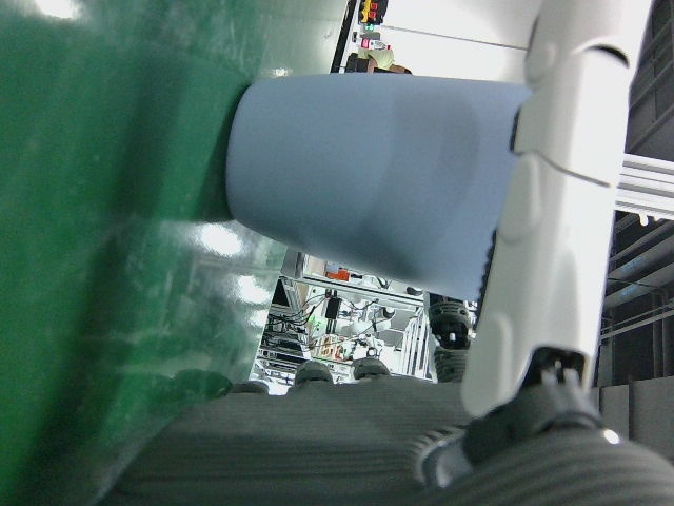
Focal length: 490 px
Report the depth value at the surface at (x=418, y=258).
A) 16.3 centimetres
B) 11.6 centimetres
A) 16.3 centimetres
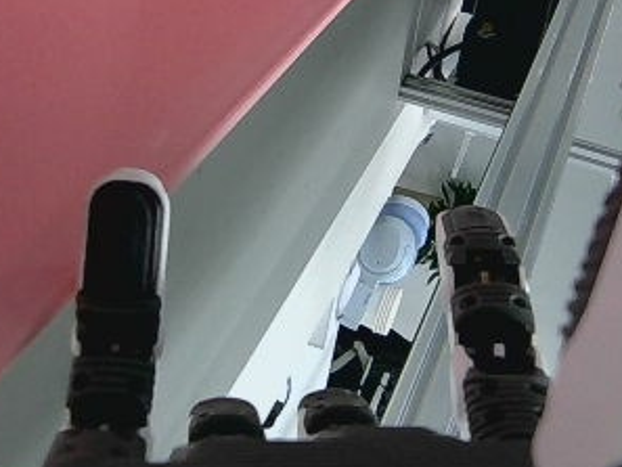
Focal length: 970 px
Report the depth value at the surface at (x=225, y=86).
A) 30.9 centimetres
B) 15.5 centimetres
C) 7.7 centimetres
A) 30.9 centimetres
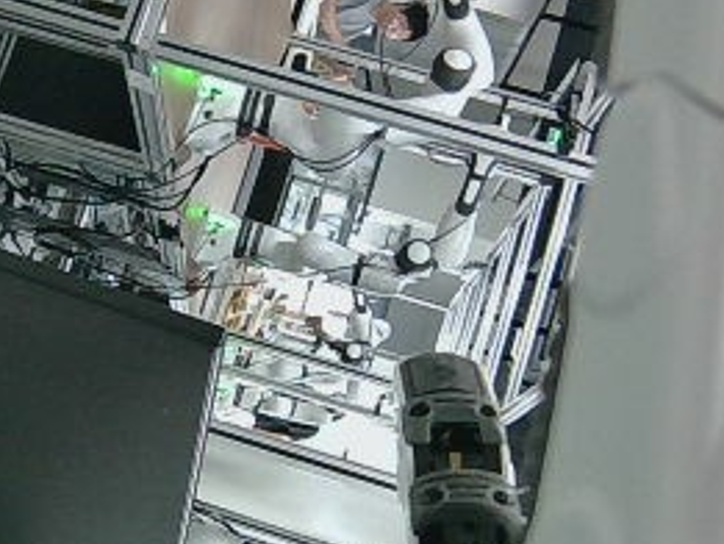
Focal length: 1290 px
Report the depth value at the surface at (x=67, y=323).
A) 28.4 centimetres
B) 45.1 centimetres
B) 45.1 centimetres
